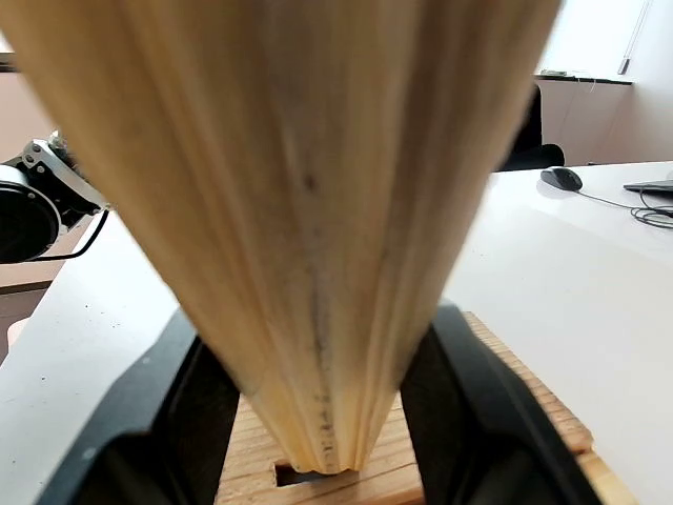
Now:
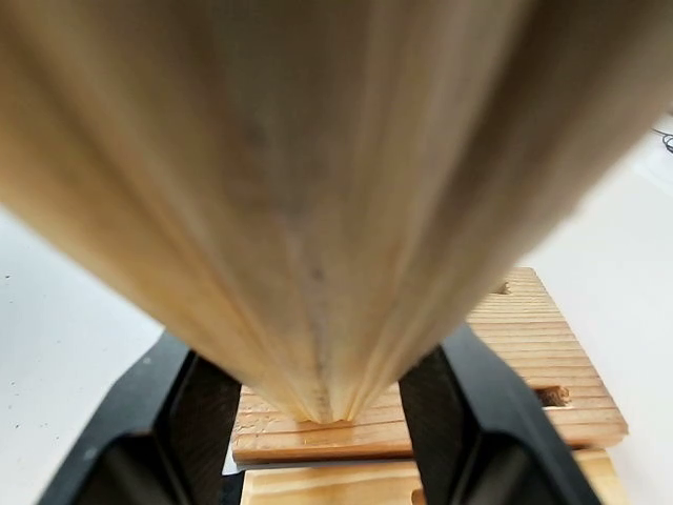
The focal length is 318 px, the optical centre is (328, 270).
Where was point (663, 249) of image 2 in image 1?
[657, 306]
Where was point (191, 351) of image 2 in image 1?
on the gripper
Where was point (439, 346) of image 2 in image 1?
on the gripper
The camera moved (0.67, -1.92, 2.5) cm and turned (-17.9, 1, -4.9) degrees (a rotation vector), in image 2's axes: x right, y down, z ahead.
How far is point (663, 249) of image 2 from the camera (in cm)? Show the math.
Match in image 1: (657, 306)
Lens distortion: small
Without the rotation = (657, 306) rotated by (17.9, -1, 4.9) degrees = (646, 234)
Parallax in x = 646 - 663 = -17 px
Pixels from centre = 646 - 328 = 318 px
Depth = (focal length × move right - pixels from centre × move ahead) / parallax = (318 × 0.67 - 318 × 2.5) / (-17) = (213.06 - 795) / (-17) = -581.94 / (-17) = 34.2 cm
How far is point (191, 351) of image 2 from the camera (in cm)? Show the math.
Match in image 1: it moves with the camera, so can't triangulate
Depth by eye ≈ 6.8 cm
